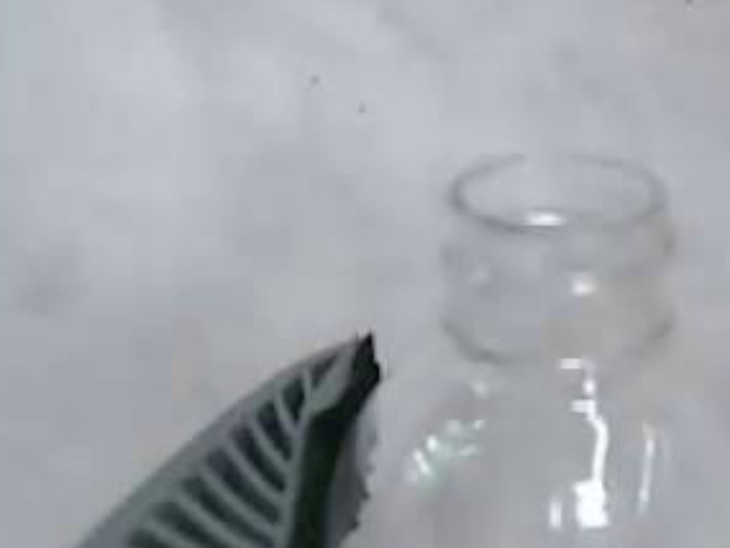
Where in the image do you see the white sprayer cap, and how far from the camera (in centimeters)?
I can't answer that: there isn't a white sprayer cap in the photo.

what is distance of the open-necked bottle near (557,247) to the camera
14.4 cm

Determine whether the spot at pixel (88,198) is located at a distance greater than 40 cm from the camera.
no

